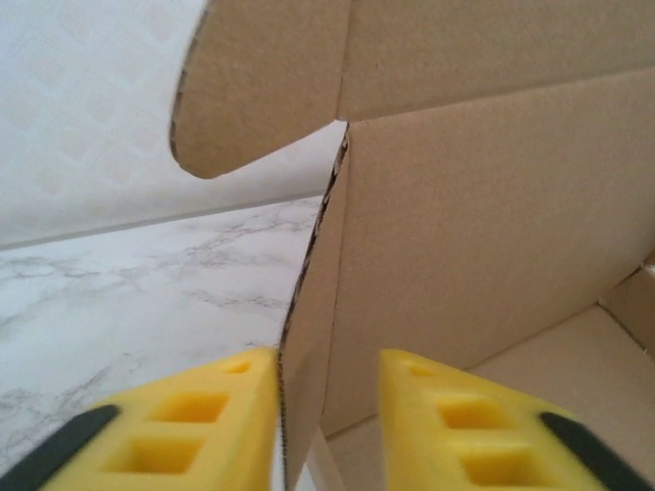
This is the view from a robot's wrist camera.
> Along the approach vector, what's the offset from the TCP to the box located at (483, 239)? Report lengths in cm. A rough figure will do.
Around 7 centimetres forward.
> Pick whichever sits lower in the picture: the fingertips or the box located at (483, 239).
In the picture, the fingertips appear lower than the box located at (483, 239).
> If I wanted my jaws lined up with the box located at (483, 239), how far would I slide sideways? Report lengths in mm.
Best guess: 58 millimetres right.
